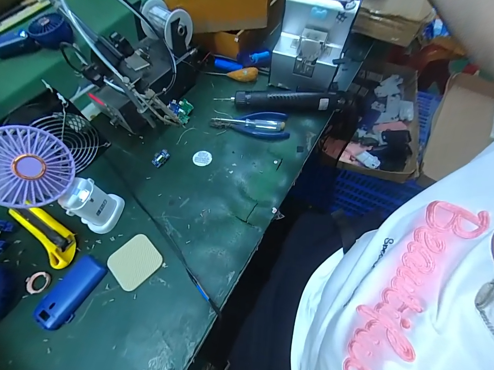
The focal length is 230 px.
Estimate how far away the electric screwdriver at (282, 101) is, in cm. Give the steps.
Edge pixels: (214, 99), (348, 102)
Physical span parallel to the image plane ≈ 26.7 cm
Apparent span = √((348 - 214)² + (102 - 99)²) = 134 px
Depth = focal length × physical span / apparent span = 230 × 26.7 / 134 = 45.8 cm
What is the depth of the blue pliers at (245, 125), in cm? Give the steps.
Edge pixels: (210, 124), (285, 124)
Physical span parallel to the image plane ≈ 14.6 cm
Apparent span = 285 - 210 = 75 px
Depth = focal length × physical span / apparent span = 230 × 14.6 / 75 = 44.8 cm
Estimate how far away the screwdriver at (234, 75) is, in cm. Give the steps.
Edge pixels: (204, 73), (256, 67)
Physical span parallel to the image plane ≈ 11.3 cm
Apparent span = √((256 - 204)² + (73 - 67)²) = 52 px
Depth = focal length × physical span / apparent span = 230 × 11.3 / 52 = 50.0 cm
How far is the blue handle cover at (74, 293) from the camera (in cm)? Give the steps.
Edge pixels: (99, 262), (40, 325)
Physical span parallel to the image plane ≈ 12.0 cm
Apparent span = √((99 - 40)² + (325 - 262)²) = 86 px
Depth = focal length × physical span / apparent span = 230 × 12.0 / 86 = 32.1 cm
